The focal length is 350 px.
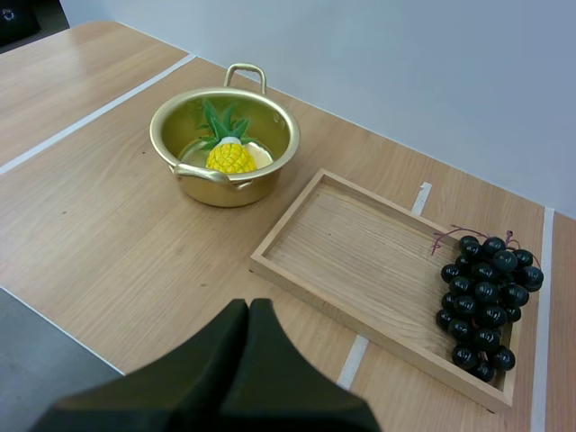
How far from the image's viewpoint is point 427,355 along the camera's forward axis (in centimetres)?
30.7

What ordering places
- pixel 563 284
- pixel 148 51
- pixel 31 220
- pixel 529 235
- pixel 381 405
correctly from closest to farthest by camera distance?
pixel 381 405 → pixel 31 220 → pixel 563 284 → pixel 529 235 → pixel 148 51

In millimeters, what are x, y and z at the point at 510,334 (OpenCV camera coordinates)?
(209, 109, 328)

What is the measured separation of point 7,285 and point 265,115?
32.7 centimetres

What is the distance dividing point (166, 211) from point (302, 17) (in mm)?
321

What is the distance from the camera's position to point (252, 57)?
0.56 m

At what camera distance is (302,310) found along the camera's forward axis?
1.128 feet

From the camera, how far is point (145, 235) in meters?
0.37

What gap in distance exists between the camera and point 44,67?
536 mm

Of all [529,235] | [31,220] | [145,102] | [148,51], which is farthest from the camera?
[148,51]

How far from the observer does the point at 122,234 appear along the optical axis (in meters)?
0.37

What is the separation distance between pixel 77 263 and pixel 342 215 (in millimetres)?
287

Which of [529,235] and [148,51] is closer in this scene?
[529,235]

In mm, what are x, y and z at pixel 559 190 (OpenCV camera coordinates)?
(358, -39, 459)

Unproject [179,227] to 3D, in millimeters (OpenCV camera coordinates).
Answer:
(-123, 9, 387)

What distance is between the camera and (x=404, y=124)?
1.662ft

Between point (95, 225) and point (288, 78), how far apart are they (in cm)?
35.6

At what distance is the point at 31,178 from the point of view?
0.40m

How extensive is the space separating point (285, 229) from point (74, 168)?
10.57 inches

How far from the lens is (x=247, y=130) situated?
1.550 ft

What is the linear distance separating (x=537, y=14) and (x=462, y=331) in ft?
1.08

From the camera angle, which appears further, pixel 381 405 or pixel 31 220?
pixel 31 220

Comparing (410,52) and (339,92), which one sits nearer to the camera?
(410,52)
